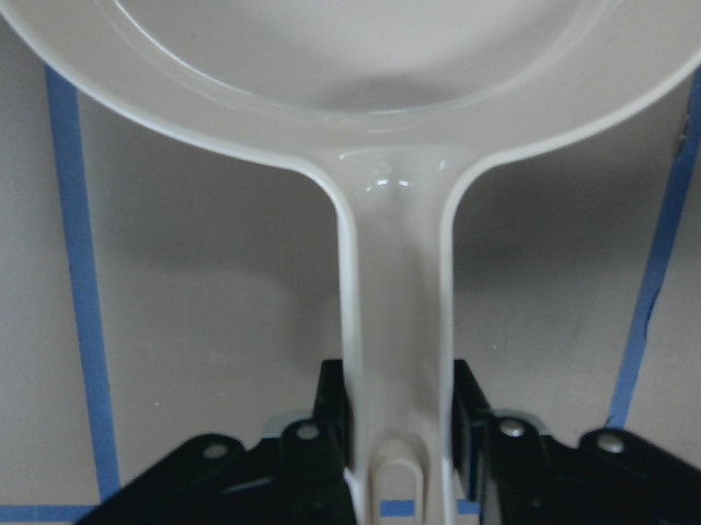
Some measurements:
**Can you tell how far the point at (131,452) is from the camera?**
23.0 cm

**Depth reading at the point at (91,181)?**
19.2 cm

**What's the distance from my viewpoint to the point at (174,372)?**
22.0 cm

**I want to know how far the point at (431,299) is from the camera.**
14.8 cm

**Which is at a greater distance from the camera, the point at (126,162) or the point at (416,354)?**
the point at (126,162)

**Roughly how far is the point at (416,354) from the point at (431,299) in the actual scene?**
1.7 cm

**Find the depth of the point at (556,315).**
22.6 cm

